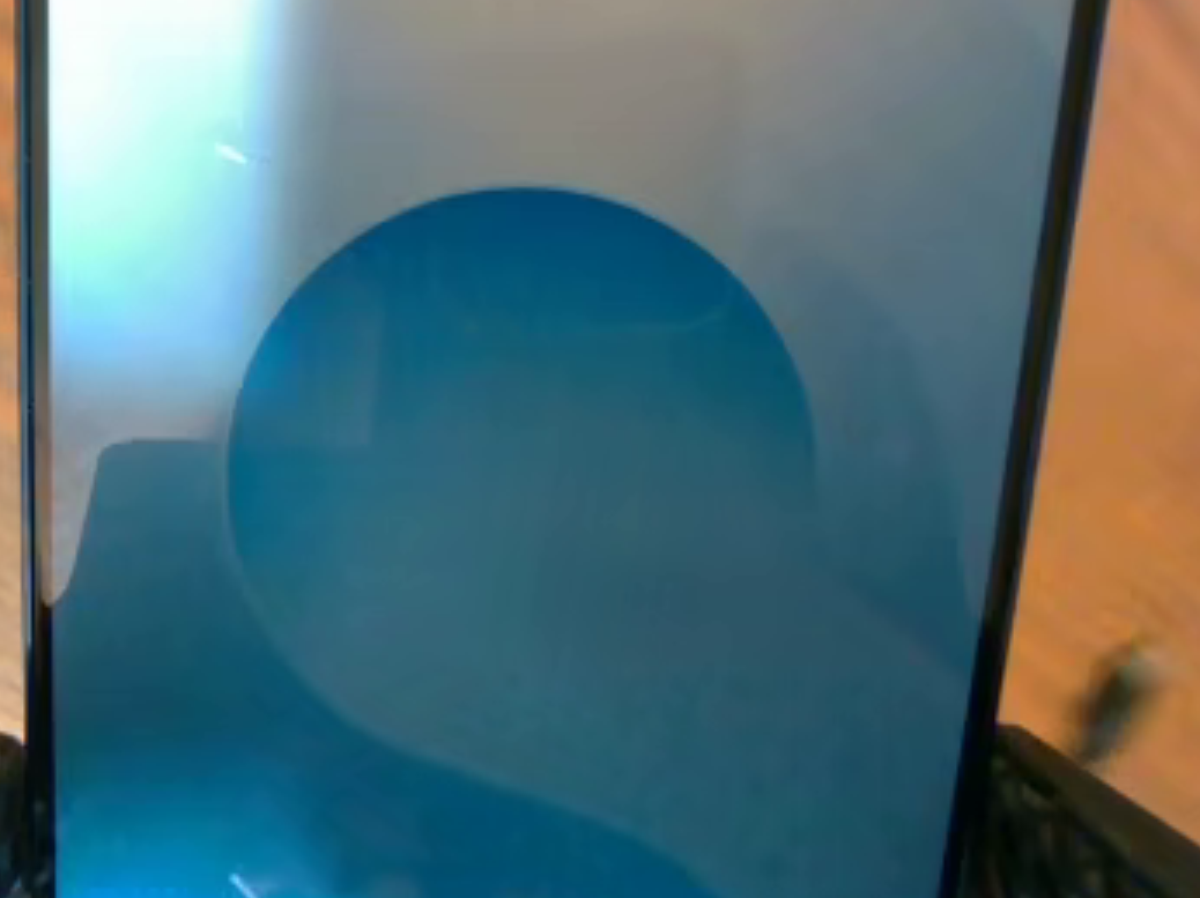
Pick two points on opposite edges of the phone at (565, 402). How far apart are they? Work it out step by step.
True size ≈ 7.2 cm
Edge pixels: (26, 402), (1042, 402)
Size in pixels = 1042 − 26 = 1016 px
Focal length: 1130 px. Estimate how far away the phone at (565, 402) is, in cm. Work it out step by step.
Distance from the camera = focal length × true size ÷ size in pixels = 1130 × 7.2 ÷ 1016 = 8.0 cm
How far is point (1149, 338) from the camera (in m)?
0.288
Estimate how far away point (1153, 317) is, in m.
0.287
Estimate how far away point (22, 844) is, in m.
0.090
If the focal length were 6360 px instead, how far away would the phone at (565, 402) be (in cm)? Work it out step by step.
Distance from the camera = focal length × true size ÷ size in pixels = 6360 × 7.2 ÷ 1016 = 45.1 cm
